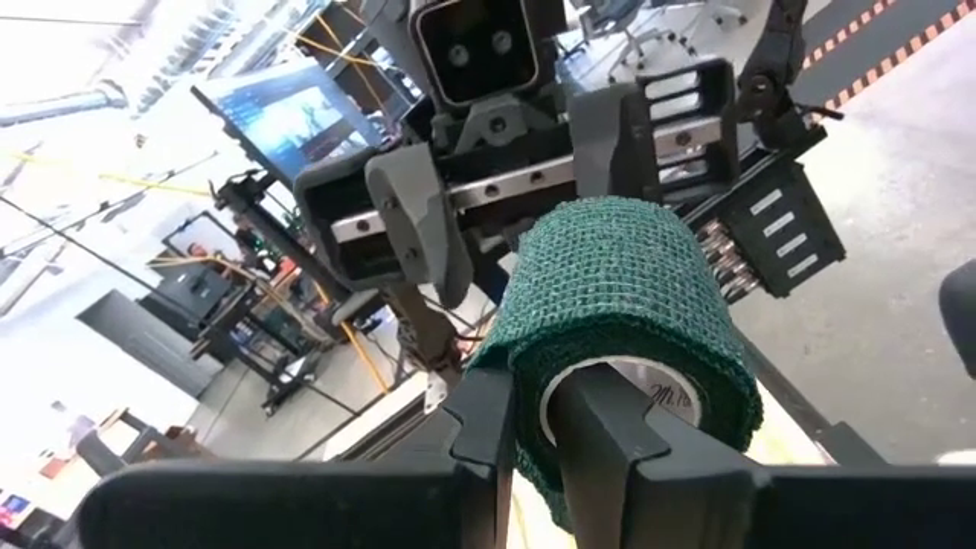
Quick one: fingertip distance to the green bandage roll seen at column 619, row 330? about 1.0 in
